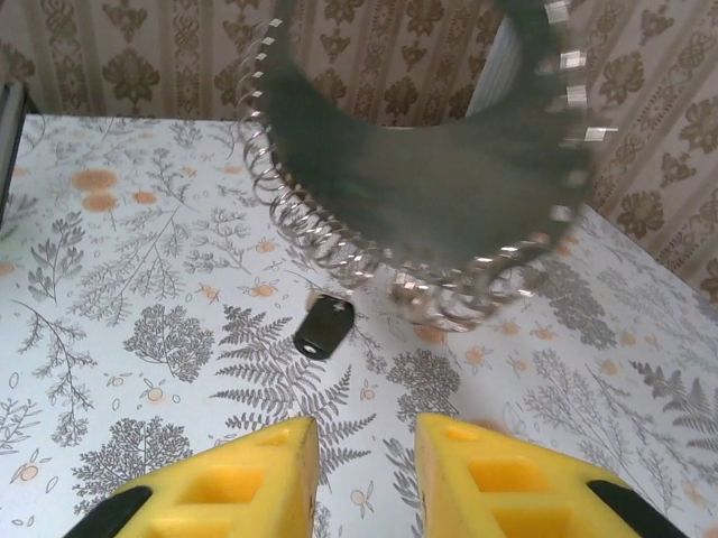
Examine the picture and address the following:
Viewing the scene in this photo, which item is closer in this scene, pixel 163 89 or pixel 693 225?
pixel 693 225

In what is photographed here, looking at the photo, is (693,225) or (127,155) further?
(693,225)

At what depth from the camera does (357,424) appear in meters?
0.299

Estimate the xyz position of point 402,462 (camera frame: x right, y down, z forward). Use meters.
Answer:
(0.026, 0.127, 0.286)

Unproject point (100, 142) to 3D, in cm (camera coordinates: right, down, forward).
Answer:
(-29.3, -14.1, 48.5)

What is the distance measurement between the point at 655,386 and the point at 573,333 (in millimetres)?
81

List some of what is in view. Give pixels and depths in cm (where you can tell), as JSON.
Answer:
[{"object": "tabletop", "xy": [135, 280], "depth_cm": 34.9}, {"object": "black key", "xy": [324, 326]}]

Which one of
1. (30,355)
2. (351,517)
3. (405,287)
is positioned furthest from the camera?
(30,355)

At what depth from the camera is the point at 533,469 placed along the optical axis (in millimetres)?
68

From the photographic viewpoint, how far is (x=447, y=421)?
0.084 m

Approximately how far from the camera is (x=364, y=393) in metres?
0.318

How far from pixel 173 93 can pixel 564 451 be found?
643 millimetres

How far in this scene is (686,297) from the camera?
20.37 inches

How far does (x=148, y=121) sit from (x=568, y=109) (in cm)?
56.2

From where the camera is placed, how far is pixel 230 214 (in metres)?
0.441

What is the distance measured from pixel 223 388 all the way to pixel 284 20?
226 mm

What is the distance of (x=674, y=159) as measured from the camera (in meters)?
0.572

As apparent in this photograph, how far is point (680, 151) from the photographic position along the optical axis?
1.853 feet
